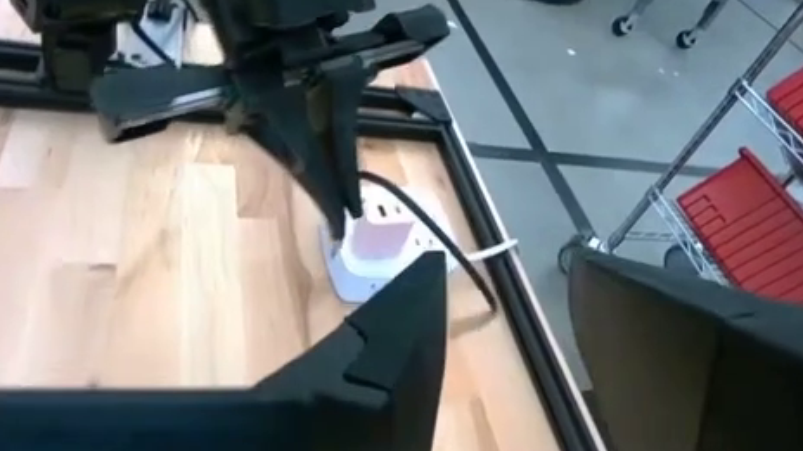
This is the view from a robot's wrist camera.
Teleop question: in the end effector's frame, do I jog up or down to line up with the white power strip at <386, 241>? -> down
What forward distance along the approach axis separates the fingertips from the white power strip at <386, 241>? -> about 30.9 centimeters
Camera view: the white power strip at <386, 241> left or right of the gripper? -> left
